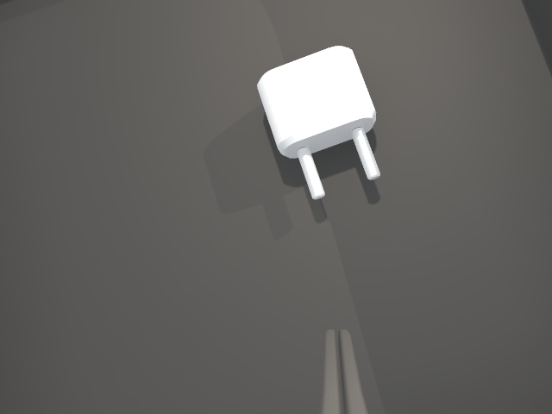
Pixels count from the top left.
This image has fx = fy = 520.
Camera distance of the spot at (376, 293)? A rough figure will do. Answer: Its depth is about 171mm.
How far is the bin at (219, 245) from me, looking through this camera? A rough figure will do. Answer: That's 183mm.
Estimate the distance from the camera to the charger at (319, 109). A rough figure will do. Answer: Depth: 162mm.
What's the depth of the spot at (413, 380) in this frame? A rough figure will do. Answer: Roughly 164mm.
